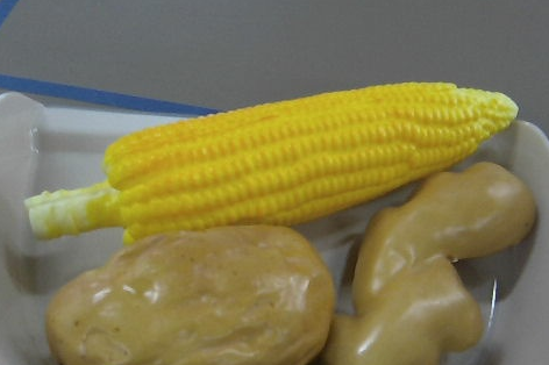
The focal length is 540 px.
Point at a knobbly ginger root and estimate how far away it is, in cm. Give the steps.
Position in the image: (418, 314)
Endpoints: (352, 284), (477, 341)
Span in the image = sqrt((477 - 352)^2 + (341 - 284)^2) = 137 px
True span ≈ 4.6 cm
Depth = focal length * true span / span in the image = 540 * 4.6 / 137 = 18.1 cm
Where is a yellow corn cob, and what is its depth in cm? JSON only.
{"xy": [289, 163], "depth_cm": 18.9}
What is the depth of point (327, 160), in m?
0.193
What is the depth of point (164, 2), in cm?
33.1
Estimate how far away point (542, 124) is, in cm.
29.3
